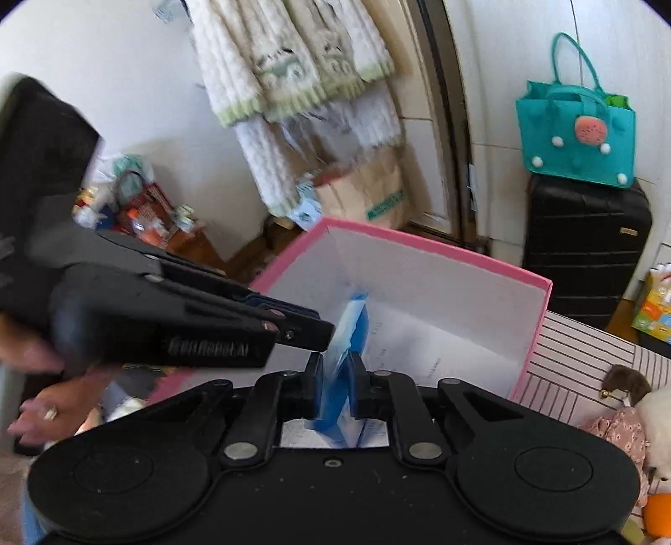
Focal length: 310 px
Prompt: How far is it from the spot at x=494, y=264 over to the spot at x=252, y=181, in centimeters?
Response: Roughly 145.1 cm

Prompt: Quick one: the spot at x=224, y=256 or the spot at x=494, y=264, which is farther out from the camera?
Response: The spot at x=224, y=256

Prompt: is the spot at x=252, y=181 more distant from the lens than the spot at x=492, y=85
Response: Yep

